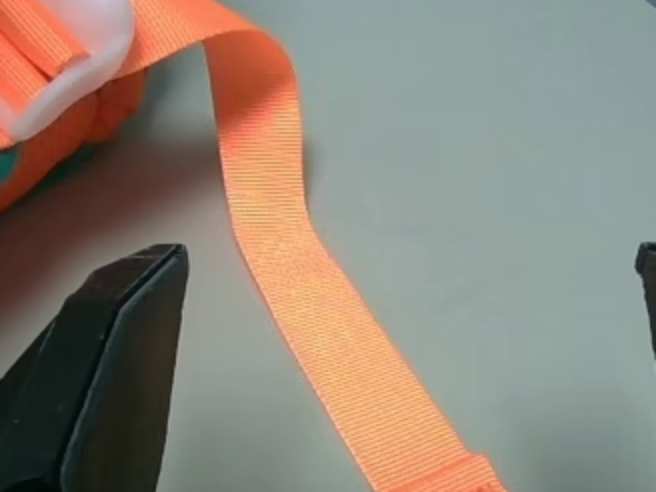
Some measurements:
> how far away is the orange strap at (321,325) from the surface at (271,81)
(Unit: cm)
Estimated: 7.9 centimeters.
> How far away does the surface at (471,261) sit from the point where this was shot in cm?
Its depth is about 22.3 centimeters.
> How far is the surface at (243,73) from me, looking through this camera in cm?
I'd estimate 23.1 centimeters.
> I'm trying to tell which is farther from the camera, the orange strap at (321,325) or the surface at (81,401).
The more distant is the orange strap at (321,325).
